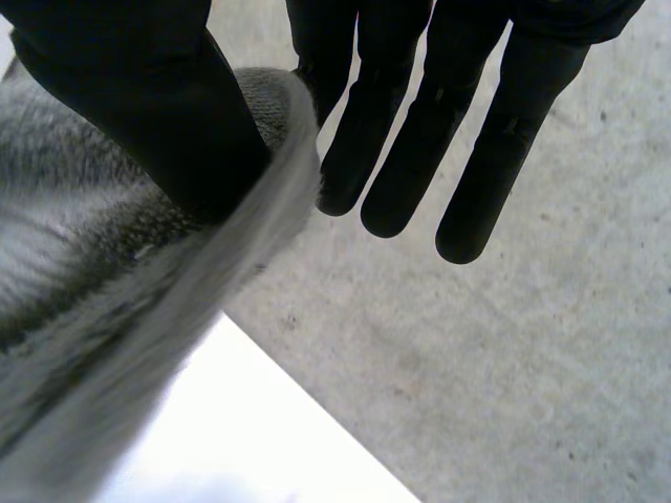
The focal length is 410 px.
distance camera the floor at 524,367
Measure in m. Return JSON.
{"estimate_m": 0.592}
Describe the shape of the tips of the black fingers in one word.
Rounded
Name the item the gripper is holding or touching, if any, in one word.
Towel
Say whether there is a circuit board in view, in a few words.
No, there isn't one.
